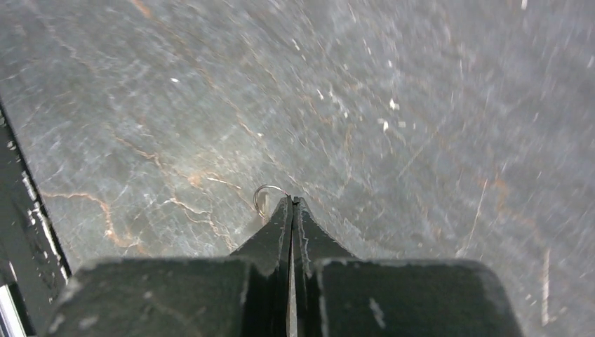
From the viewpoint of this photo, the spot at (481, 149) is 31.1 centimetres away.
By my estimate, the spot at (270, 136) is 30.4 centimetres from the camera.
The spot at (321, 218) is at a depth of 29.2 centimetres.
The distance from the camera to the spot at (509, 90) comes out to 32.4 centimetres.
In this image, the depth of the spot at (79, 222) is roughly 28.2 centimetres.
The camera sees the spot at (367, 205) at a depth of 29.6 centimetres.
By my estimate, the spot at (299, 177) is 29.8 centimetres from the camera.
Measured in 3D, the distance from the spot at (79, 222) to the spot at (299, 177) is 21.1 centimetres.
